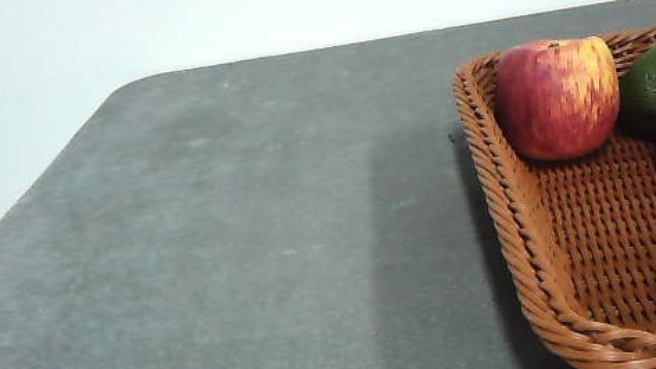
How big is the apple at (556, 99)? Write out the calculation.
Real span ≈ 6.7 cm
Opposite edges: (552, 41), (561, 158)
Apparent span = √((561 − 552)² + (158 − 41)²) = 117 px
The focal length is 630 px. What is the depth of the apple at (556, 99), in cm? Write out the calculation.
Depth = focal length × real span ÷ apparent span = 630 × 6.7 ÷ 117 = 36.1 cm
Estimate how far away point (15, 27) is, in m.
0.694
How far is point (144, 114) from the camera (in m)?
0.626
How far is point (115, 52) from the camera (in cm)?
70.8
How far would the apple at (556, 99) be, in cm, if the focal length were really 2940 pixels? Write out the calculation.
Depth = focal length × real span ÷ apparent span = 2940 × 6.7 ÷ 117 = 168.4 cm
